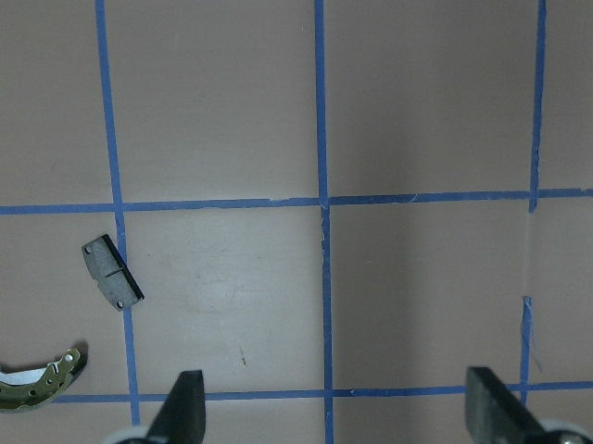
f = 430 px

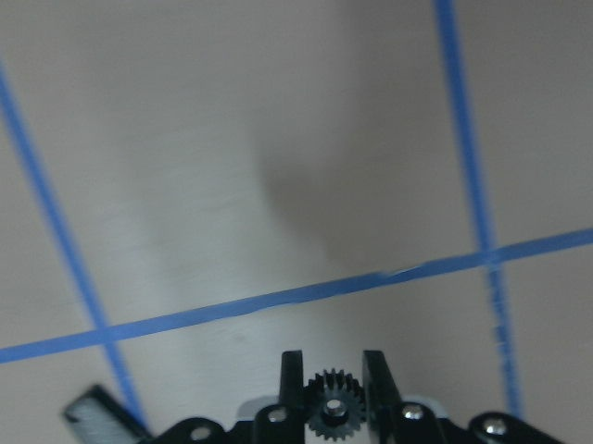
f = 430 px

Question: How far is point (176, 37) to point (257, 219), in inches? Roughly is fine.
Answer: 4 inches

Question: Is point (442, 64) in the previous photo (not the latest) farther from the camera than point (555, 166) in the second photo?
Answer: Yes

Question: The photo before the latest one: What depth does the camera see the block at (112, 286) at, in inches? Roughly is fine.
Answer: 20 inches

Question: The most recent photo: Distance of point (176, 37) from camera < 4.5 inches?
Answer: No

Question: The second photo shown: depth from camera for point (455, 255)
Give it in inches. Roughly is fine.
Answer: 10 inches

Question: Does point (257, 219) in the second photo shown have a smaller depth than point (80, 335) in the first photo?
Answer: Yes

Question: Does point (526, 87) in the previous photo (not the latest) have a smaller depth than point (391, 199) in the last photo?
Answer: No

